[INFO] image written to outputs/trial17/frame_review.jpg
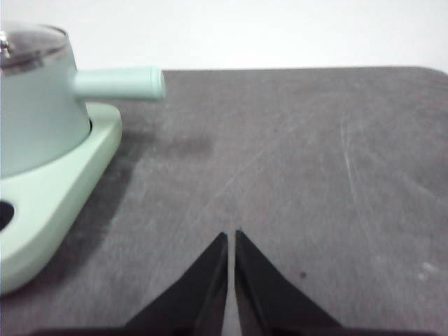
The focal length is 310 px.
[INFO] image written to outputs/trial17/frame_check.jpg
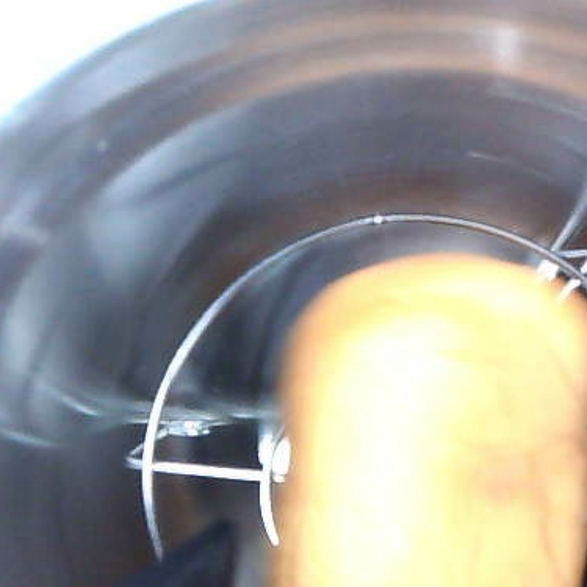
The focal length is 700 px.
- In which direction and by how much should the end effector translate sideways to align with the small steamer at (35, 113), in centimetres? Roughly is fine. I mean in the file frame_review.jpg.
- 16 cm to the left
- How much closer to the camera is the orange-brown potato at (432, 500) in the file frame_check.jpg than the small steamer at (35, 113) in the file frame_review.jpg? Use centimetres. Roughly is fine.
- 17 cm
